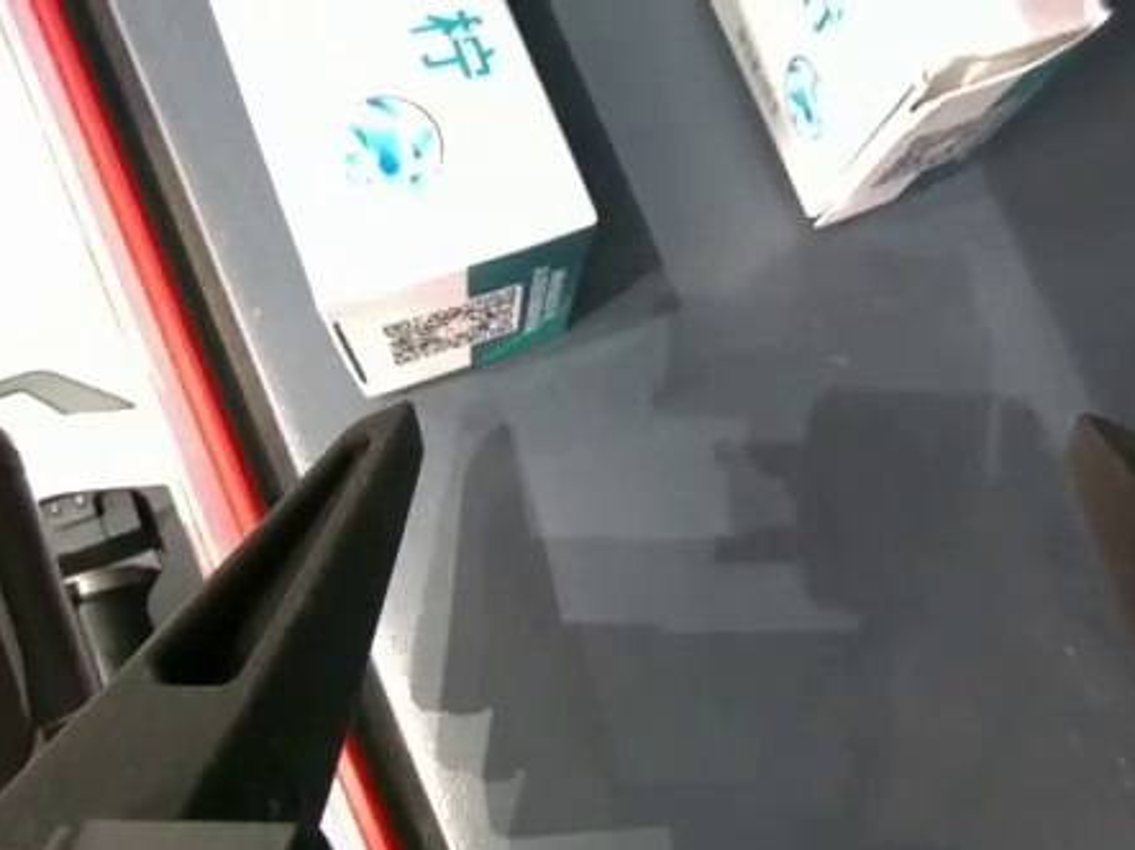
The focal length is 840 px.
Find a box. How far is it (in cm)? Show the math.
Position in the image: (441, 216)
Endpoints: (283, 205), (551, 110)
Span in pixels = sqrt((551 - 283)^2 + (205 - 110)^2) = 284 px
Real span ≈ 3.8 cm
Depth = focal length * real span / span in pixels = 840 * 3.8 / 284 = 11.2 cm
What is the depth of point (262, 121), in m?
0.111
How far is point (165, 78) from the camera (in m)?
0.158
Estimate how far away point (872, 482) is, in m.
0.176
